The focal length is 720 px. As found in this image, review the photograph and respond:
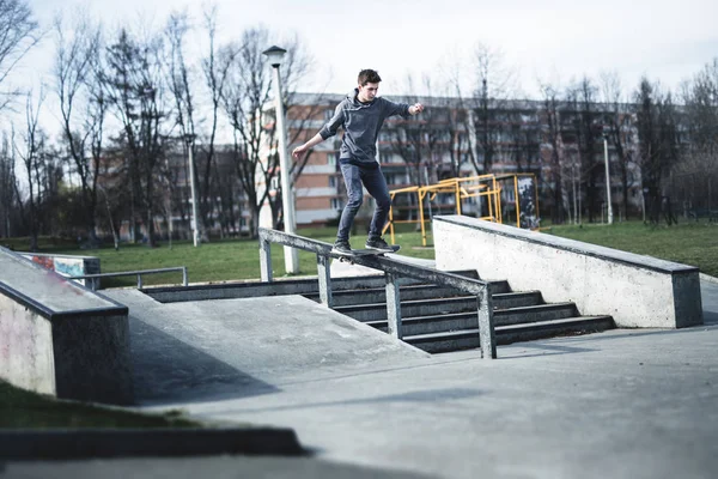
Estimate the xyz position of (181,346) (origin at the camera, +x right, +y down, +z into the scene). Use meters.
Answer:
(-1.65, 1.00, 6.71)

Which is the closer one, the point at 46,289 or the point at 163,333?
the point at 46,289

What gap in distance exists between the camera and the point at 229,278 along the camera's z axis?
1588 centimetres

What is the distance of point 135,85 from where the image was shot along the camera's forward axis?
45.7 m

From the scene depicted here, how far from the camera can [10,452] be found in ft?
10.0

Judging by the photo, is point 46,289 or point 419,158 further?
point 419,158

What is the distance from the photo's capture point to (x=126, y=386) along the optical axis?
5270 millimetres

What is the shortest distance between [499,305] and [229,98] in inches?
1548

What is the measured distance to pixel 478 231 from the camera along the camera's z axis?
1157cm

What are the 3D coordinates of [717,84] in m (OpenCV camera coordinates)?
(27.34, -11.82, 55.00)

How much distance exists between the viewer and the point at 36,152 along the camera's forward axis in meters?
47.7

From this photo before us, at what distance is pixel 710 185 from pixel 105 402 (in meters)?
32.7

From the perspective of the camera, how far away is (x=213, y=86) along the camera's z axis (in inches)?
1826

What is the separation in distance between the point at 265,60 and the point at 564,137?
3235 cm

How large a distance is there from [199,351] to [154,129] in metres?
42.2

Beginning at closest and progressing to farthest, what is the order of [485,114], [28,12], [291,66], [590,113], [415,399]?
1. [415,399]
2. [28,12]
3. [291,66]
4. [485,114]
5. [590,113]

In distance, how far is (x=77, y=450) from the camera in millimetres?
3195

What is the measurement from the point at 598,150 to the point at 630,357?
67.6m

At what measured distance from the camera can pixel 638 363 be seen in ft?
20.7

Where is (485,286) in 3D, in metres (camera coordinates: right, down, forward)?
(1.28, 0.48, 7.32)

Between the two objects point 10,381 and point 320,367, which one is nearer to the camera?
point 10,381

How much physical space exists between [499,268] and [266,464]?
831 cm

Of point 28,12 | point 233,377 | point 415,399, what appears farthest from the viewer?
point 28,12
